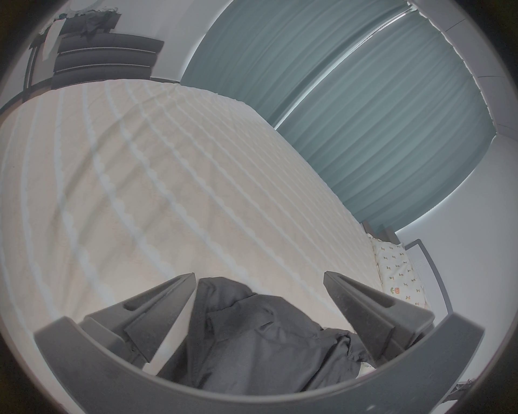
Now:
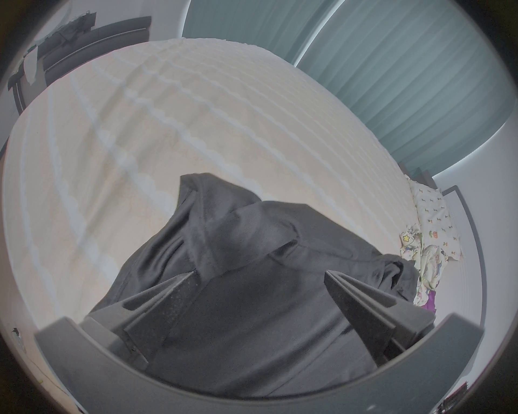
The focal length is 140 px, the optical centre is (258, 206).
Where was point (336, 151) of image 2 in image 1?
[294, 239]
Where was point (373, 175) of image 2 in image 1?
[331, 252]
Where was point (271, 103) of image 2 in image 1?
[236, 191]
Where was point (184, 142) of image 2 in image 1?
[140, 252]
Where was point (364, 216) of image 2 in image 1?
[312, 306]
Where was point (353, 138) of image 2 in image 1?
[316, 214]
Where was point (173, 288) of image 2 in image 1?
on the gripper
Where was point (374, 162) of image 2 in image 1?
[335, 235]
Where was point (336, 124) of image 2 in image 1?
[300, 202]
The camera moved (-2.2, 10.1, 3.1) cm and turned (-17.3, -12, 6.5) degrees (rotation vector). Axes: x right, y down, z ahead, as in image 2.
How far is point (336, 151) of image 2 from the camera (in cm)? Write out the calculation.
Same point in image 1: (294, 239)
Lens distortion: too large to triangulate
Depth: about 30.3 cm
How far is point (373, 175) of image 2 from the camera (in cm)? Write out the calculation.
Same point in image 1: (331, 252)
Lens distortion: too large to triangulate
Depth: about 37.8 cm
